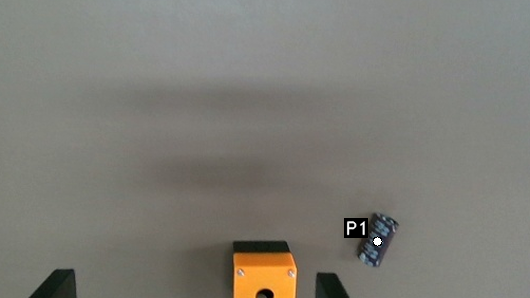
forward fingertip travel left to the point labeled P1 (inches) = 13.0
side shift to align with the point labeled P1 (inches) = right: 7.9
